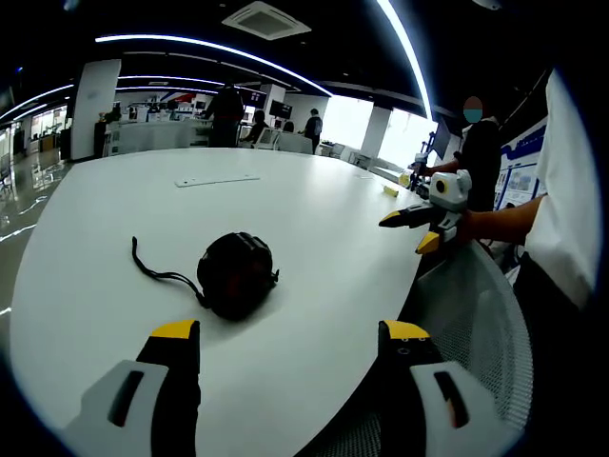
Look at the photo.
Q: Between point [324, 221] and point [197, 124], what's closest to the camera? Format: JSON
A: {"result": "point [324, 221]"}
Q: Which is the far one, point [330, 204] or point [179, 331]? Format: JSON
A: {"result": "point [330, 204]"}
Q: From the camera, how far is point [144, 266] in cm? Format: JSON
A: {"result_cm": 21.8}
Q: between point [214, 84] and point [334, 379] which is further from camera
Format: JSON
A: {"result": "point [214, 84]"}
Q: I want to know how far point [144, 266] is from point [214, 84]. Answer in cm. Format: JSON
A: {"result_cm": 739.4}
